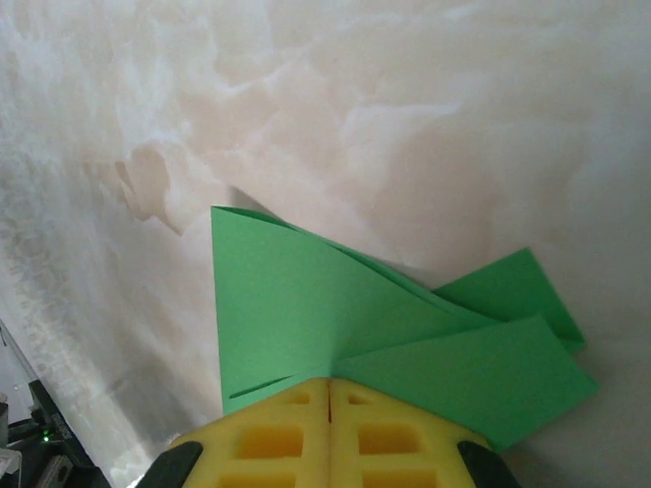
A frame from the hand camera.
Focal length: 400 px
What's the distance between the spot at pixel (90, 162) and the spot at pixel (236, 88) (cm)? Leave out the unit.
10.6
distance the spot at pixel (631, 264) and the spot at pixel (298, 276)
Report lengths in cm. Leave out the unit.
6.0
Is it the spot at pixel (236, 88) or the spot at pixel (90, 162) that's closer to the camera?
spot at pixel (236, 88)
Depth check: is the spot at pixel (161, 360) in front of the spot at pixel (379, 430) from the camera's point of view? Yes or no?
No.
